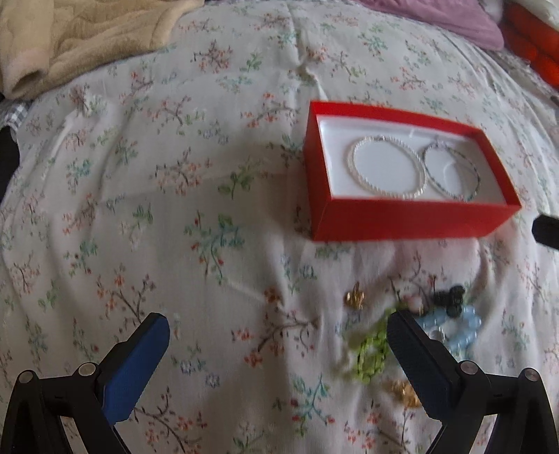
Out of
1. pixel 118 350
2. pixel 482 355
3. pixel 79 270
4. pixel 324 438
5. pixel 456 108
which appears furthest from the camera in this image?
pixel 456 108

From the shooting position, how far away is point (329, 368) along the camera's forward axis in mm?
150

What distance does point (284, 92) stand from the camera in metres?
0.25

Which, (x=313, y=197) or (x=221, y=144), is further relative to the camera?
(x=221, y=144)

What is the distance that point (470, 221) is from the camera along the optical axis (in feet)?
0.54

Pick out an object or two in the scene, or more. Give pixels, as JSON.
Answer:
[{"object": "lime green bead string", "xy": [370, 353]}]

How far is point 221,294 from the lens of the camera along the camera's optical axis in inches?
6.55

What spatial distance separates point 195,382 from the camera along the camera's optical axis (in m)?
0.14

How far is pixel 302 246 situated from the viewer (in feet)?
0.60

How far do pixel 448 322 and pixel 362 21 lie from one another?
0.43m

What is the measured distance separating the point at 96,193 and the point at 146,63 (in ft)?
0.71

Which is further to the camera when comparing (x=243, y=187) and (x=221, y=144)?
(x=221, y=144)

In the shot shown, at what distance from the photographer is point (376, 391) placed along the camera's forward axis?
145 mm

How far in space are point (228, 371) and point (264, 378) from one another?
0.02 metres

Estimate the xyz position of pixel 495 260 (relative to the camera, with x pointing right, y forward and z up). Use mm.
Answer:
(205, 180, -24)

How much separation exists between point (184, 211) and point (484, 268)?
26.5 centimetres

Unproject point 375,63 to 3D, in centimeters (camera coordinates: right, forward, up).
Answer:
(13.1, 27.9, 23.7)

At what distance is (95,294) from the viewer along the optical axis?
0.540 feet
